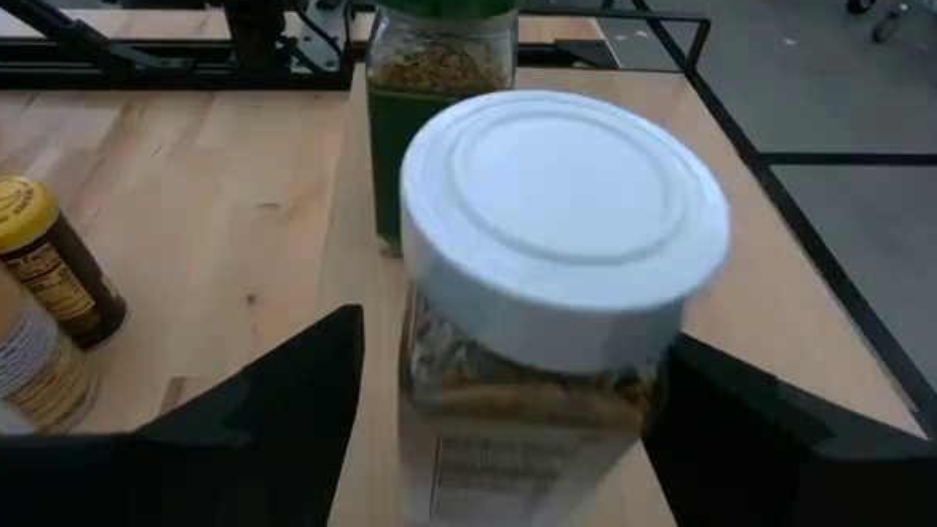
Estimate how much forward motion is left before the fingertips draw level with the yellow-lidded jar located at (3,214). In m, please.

0.151 metres.

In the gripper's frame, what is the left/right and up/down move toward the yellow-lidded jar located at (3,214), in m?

0.234 metres left, 0.022 metres down.

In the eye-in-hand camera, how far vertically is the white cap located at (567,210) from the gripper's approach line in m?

0.036 metres up.

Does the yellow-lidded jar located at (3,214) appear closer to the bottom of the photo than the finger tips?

No.

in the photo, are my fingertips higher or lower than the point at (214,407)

Higher.

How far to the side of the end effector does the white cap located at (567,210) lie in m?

0.005 metres right.

